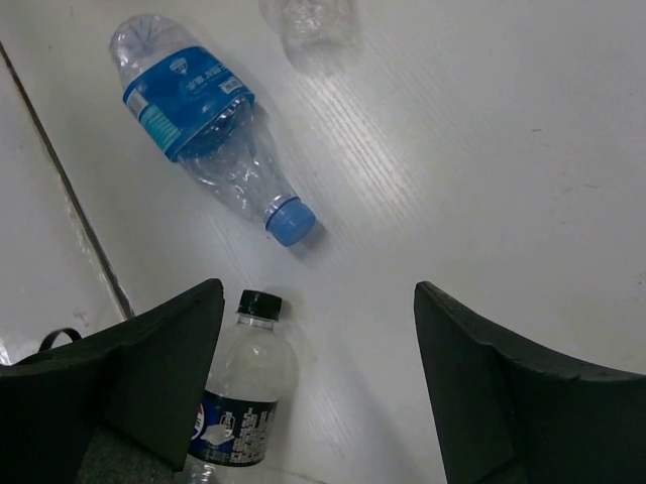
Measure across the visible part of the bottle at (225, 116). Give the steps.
Real size ≈ 7.7 cm
Edges: (180, 162), (250, 92)
Size in pixels = √((250 - 180)² + (162 - 92)²) = 99 px
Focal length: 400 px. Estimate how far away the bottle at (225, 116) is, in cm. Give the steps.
Distance from the camera = focal length · real size / size in pixels = 400 · 7.7 / 99 = 31.1 cm
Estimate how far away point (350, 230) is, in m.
0.297
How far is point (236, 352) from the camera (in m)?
0.265
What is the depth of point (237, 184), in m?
0.323
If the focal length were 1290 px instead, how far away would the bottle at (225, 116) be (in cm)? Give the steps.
Distance from the camera = focal length · real size / size in pixels = 1290 · 7.7 / 99 = 100.3 cm
